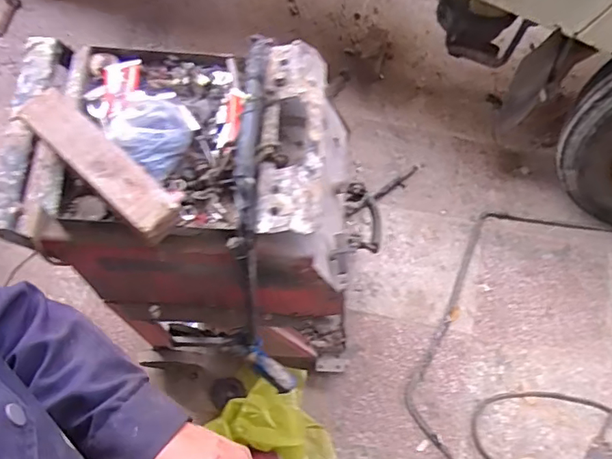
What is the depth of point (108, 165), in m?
0.695
